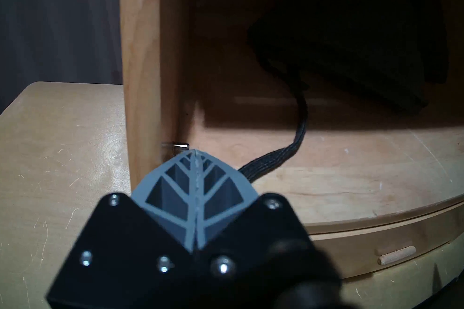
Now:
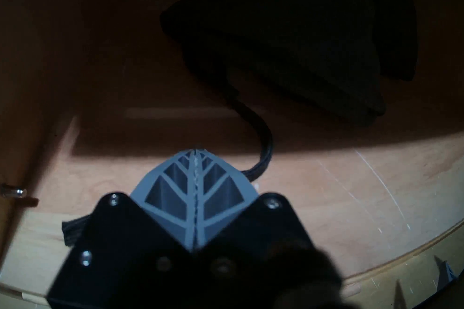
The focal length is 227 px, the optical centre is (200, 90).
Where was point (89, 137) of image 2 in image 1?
[212, 115]
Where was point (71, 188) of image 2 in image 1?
[213, 148]
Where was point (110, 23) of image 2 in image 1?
[193, 36]
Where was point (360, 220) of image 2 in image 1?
[418, 174]
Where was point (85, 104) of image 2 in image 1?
[200, 93]
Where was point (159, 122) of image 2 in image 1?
[262, 107]
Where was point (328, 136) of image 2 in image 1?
[388, 121]
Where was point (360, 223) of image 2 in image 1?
[419, 176]
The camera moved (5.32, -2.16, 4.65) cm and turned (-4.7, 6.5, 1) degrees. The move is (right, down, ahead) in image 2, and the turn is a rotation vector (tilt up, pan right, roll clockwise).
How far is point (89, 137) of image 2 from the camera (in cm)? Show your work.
Same point in image 1: (212, 115)
Lens distortion: small
Corrected for the turn = (212, 115) rotated by (4.7, -6.5, -1) degrees = (186, 96)
Parallax in x = 186 - 89 = 97 px
Pixels from centre = 186 - 200 = -14 px
Depth = (focal length * move right - pixels from centre * move ahead) / parallax = (227 * 5.32 - (-14) * 4.65) / 97 = (1207.64 - (-65.1)) / 97 = 1272.74 / 97 = 13.1 cm
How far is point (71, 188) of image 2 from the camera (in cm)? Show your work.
Same point in image 1: (213, 148)
Lens distortion: too large to triangulate
Estimated depth: about 10.0 cm
